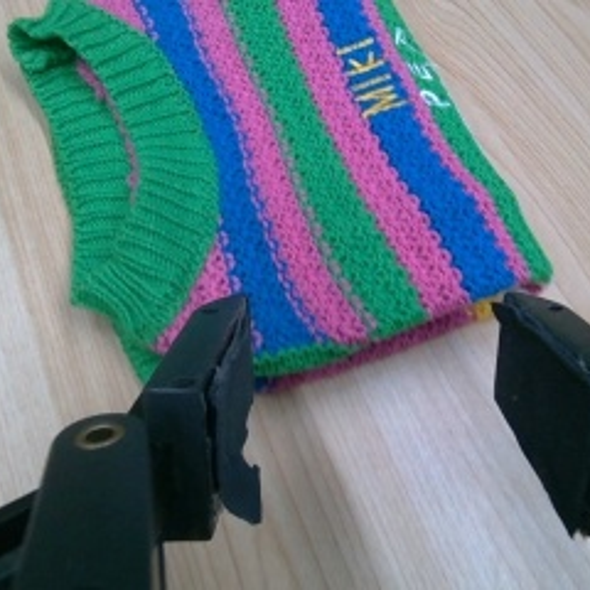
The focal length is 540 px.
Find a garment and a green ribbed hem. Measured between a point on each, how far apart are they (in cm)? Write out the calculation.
Garment: at (279, 178), depth ~ 16.0 cm
Green ribbed hem: at (146, 229), depth ~ 14.7 cm
Offset across the image ~ 3.9 cm
Depth offset = 16.0 - 14.7 = 1.3 cm
Straight-line distance = sqrt(offset across the image**2 + depth offset**2) = sqrt(3.9**2 + 1.3**2) = 4.1 cm
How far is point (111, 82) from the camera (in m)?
0.167
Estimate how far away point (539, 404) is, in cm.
8.5
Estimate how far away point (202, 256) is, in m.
0.146
